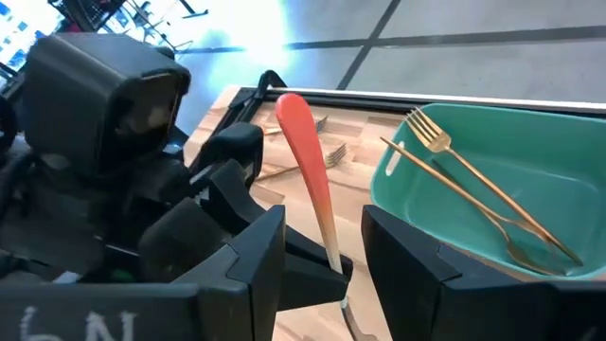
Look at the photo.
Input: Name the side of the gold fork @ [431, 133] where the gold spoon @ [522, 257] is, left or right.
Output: Right.
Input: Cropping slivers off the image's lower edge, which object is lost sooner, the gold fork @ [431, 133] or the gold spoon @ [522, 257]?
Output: The gold spoon.
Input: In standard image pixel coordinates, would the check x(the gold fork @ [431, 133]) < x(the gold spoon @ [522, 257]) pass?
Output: Yes.
